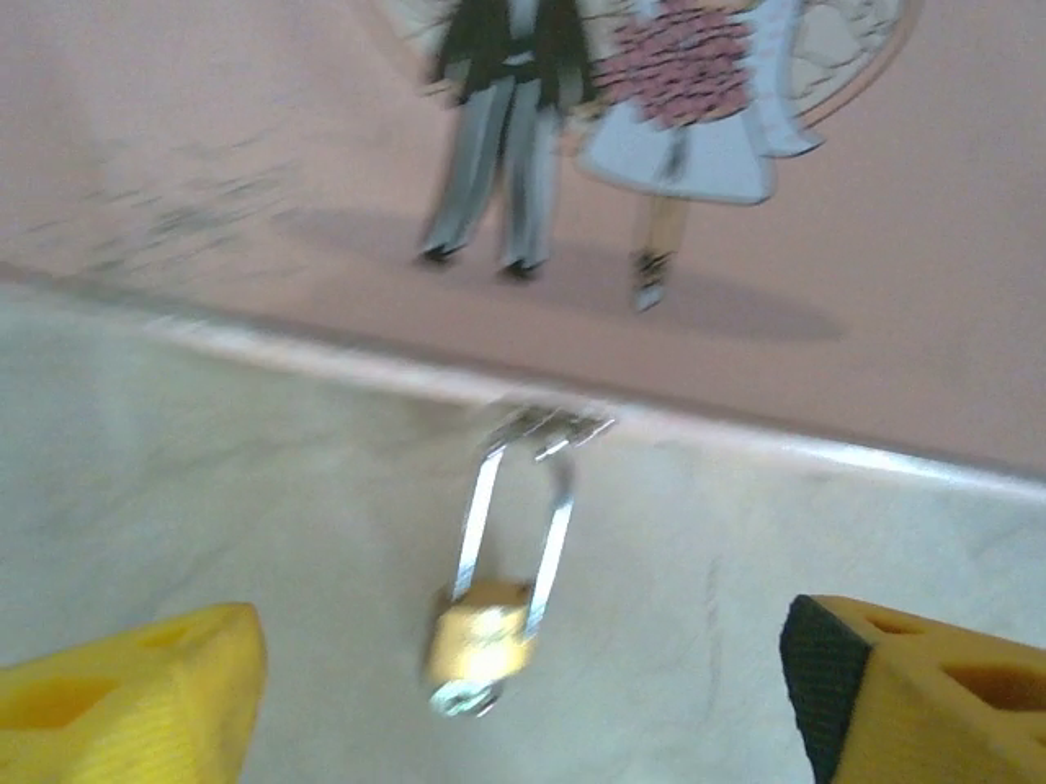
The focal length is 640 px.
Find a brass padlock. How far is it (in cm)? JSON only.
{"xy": [487, 619], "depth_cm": 16.6}
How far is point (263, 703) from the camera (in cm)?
18.4
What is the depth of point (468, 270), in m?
0.115
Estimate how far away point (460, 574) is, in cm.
18.5
